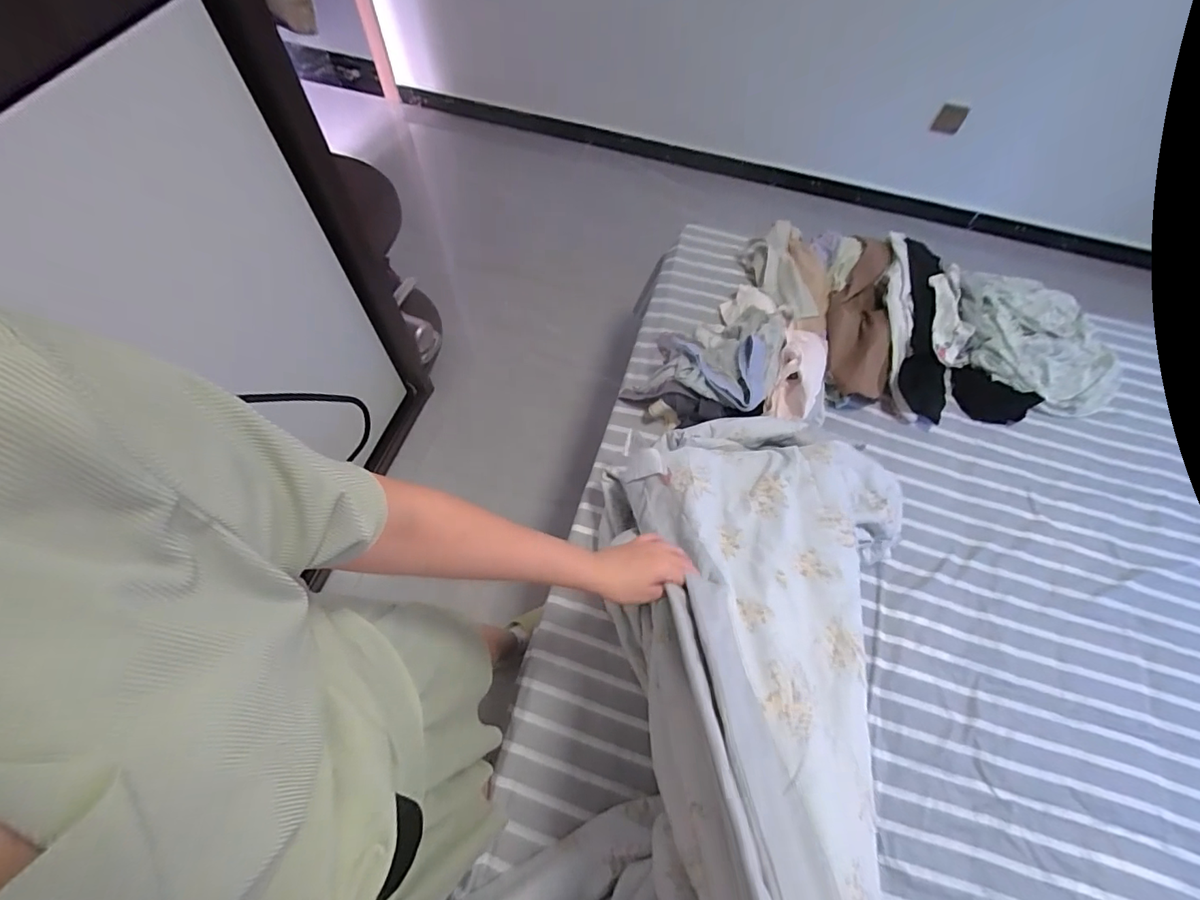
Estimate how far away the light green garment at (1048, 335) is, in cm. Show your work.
Edge pixels: (961, 293), (1116, 388)
True size ≈ 38.3 cm
Apparent size = sqrt((1116 - 961)^2 + (388 - 293)^2) = 182 px
Focal length ≈ 500 px
Distance from the camera = focal length * true size / apparent size = 500 * 38.3 / 182 = 105.2 cm
